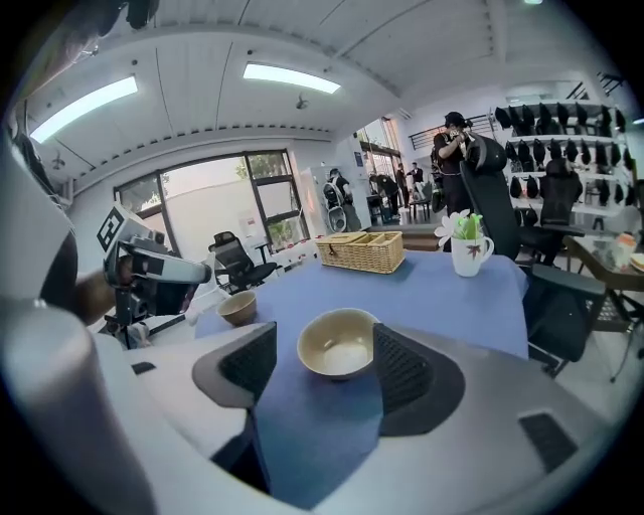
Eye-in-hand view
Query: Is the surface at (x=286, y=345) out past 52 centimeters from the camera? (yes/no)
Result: No.
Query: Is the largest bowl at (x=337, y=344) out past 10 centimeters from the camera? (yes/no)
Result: Yes.
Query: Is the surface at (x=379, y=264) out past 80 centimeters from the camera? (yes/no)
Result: No.
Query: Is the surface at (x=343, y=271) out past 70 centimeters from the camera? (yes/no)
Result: No.
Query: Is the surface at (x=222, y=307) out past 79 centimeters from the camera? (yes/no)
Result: No.
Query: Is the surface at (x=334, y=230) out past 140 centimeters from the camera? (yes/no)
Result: Yes.
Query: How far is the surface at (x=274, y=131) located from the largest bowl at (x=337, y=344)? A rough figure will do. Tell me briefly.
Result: Straight line: 367 centimeters.
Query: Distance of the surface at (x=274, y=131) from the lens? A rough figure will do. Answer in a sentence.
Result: It's about 253 centimeters away.
